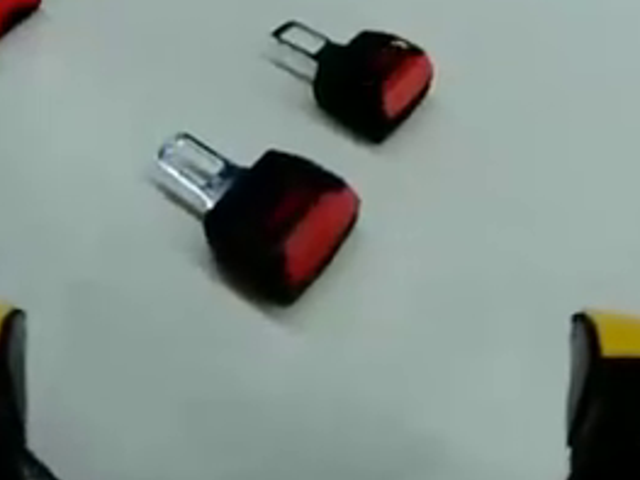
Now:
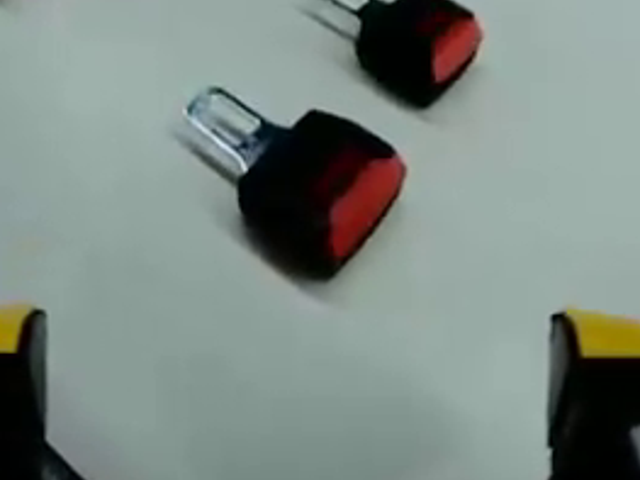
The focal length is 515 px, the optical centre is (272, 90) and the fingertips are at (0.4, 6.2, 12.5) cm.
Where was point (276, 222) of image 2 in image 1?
[238, 255]
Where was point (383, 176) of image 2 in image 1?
[336, 209]
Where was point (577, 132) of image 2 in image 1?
[534, 155]
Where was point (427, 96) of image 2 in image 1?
[380, 131]
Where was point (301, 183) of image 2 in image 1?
[256, 218]
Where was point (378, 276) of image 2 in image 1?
[338, 302]
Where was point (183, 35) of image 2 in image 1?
[154, 85]
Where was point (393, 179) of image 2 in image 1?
[347, 211]
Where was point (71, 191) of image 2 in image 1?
[54, 233]
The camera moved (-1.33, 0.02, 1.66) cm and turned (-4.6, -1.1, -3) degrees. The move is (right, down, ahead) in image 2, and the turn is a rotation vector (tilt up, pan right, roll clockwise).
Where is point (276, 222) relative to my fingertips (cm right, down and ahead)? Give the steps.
In image 1: (238, 255)
Lens distortion: small
Without the rotation = (238, 255) rotated by (4.6, 1.1, 3) degrees = (241, 209)
Shift in x = 241 − 276 = -35 px
Pixels from centre = 241 − 272 = -31 px
Depth = (focal length × move right − pixels from centre × move ahead) / shift = (515 × (-1.33) − (-31) × 1.66) / (-35) = (-684.95 − (-51.46)) / (-35) = -633.49 / (-35) = 18.1 cm
Right of the camera = (x − centre x) × depth / focal length = (276 − 272) × 18.1 / 515 = 0.1 cm
Down from the camera = (y − centre y) × depth / focal length = (222 − 90) × 18.1 / 515 = 4.6 cm
Offset = (right, down, depth) − fingertips = (0.1, 4.6, 18.1) − (0.4, 6.2, 12.5) = (-0.3, -1.6, 5.6) cm
Between the fingers? no
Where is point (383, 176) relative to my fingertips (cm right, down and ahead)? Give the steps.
In image 1: (336, 209)
Lens distortion: small
Without the rotation = (336, 209) rotated by (4.6, 1.1, 3) degrees = (340, 170)
Shift in x = 340 − 383 = -43 px
Pixels from centre = 340 − 272 = 68 px
Depth = (focal length × move right − pixels from centre × move ahead) / shift = (515 × (-1.33) − 68 × 1.66) / (-43) = (-684.95 − 112.88) / (-43) = -797.83 / (-43) = 18.6 cm
Right of the camera = (x − centre x) × depth / focal length = (383 − 272) × 18.6 / 515 = 4.0 cm
Down from the camera = (y − centre y) × depth / focal length = (176 − 90) × 18.6 / 515 = 3.1 cm
Offset = (right, down, depth) − fingertips = (4.0, 3.1, 18.6) − (0.4, 6.2, 12.5) = (3.6, -3.1, 6.1) cm
Between the fingers? no
